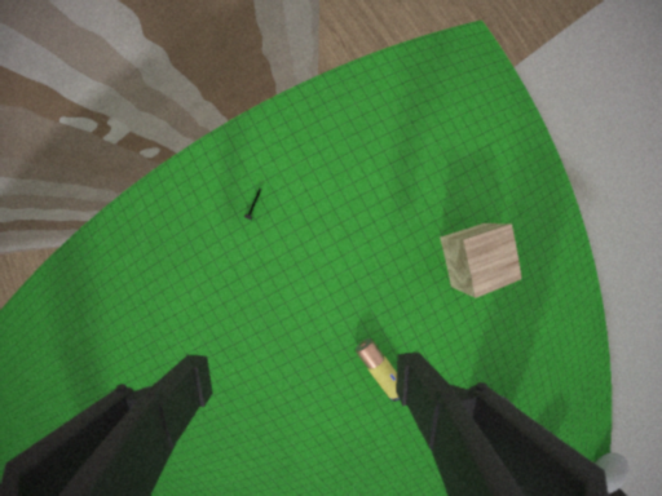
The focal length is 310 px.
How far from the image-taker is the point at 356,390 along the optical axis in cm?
21.0

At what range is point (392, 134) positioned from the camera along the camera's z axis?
7.81 inches

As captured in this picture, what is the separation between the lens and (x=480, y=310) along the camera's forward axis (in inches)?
8.28

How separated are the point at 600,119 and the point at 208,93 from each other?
31.73 inches

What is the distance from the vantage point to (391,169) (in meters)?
0.200

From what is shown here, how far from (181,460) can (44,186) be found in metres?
0.698

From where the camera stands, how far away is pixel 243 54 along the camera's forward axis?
0.562 meters

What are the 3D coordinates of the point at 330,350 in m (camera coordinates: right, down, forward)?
(0.000, 0.071, 0.207)

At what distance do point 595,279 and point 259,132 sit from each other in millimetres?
310

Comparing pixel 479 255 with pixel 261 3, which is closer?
pixel 479 255

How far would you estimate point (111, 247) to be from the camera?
195 mm

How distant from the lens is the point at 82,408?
20.3 cm

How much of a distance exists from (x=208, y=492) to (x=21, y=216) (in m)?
0.801

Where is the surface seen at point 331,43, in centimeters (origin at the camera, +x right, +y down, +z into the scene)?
(0.2, -72.2, 94.1)

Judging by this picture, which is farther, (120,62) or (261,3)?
(261,3)

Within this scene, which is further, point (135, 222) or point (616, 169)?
point (616, 169)

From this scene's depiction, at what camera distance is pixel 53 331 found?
19.7 centimetres
